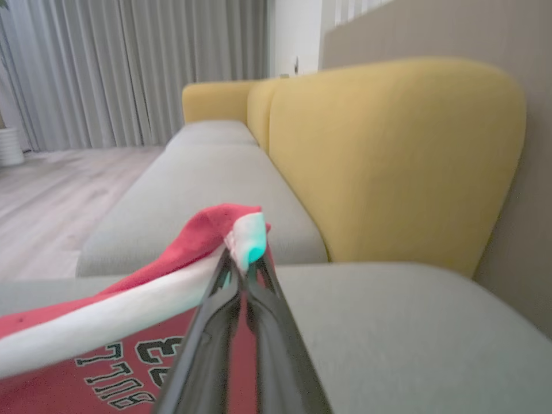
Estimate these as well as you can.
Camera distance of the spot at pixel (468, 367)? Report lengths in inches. 11.9 in
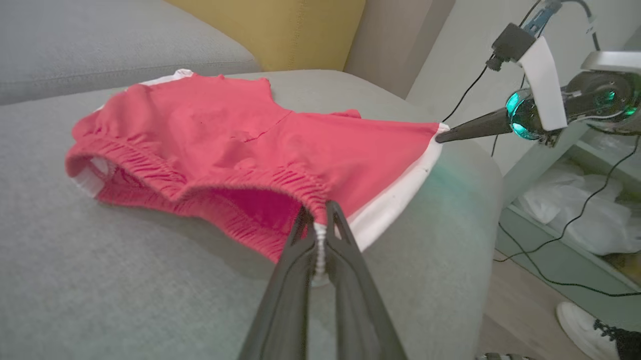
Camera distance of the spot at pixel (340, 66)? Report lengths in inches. 32.2 in
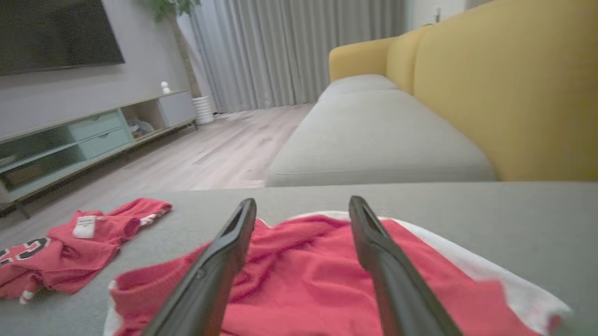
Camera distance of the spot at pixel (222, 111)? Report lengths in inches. 151.8 in
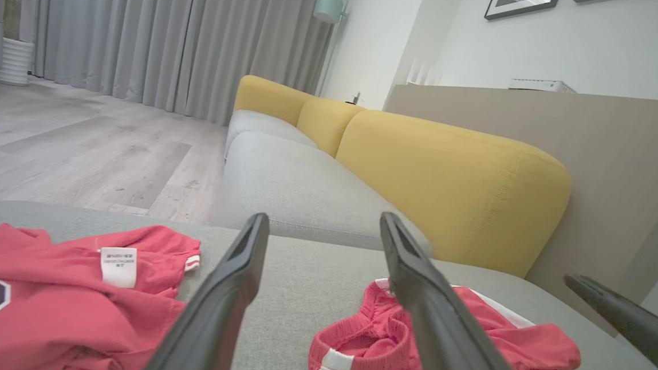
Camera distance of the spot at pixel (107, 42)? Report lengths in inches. 110.0 in
